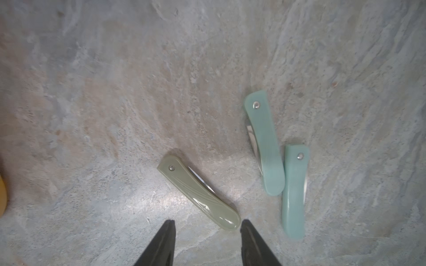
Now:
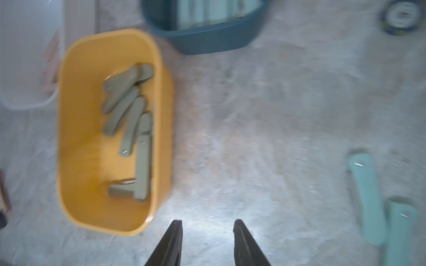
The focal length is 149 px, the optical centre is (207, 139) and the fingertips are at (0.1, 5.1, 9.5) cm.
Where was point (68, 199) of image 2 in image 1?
out of view
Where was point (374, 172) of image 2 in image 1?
[272, 114]
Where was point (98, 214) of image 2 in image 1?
out of view
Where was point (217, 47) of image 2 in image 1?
out of view
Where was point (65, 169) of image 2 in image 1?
out of view
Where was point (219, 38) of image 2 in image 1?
out of view
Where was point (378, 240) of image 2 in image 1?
[279, 190]
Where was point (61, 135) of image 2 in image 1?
out of view
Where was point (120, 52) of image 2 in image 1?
out of view
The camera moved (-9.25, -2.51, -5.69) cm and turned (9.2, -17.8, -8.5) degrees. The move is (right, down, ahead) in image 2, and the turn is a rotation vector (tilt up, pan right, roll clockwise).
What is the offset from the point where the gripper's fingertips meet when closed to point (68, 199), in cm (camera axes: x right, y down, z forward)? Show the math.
Match in image 1: out of view, so can't triangulate
Depth by eye ≈ 23.9 cm
Right of the camera ≈ -22.3 cm
Down from the camera ≈ 9.0 cm
Offset = (right, down, depth) − fingertips = (-22.3, 9.0, 23.9) − (0.1, 5.1, 9.5) = (-22.4, 3.9, 14.4) cm
Is that point where the fingertips would close? no
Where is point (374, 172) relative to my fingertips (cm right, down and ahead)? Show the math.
Match in image 1: (272, 114)
Lens distortion: small
Corrected for the turn = (272, 114) rotated by (-9.2, 17.8, 8.5) degrees = (339, 151)
Disparity in x = 339 − 374 = -35 px
Pixels from centre = 339 − 207 = 132 px
Depth = (focal length × move right − pixels from centre × move ahead) ÷ disparity = (149 × (-9.25) − 132 × (-5.69)) ÷ (-35) = (-1378.25 − (-751.08)) ÷ (-35) = -627.17 ÷ (-35) = 17.9 cm
Right of the camera ≈ 20.2 cm
Down from the camera ≈ 3.7 cm
Offset = (right, down, depth) − fingertips = (20.2, 3.7, 17.9) − (0.1, 5.1, 9.5) = (20.1, -1.4, 8.4) cm
Is that point where the fingertips would close? no
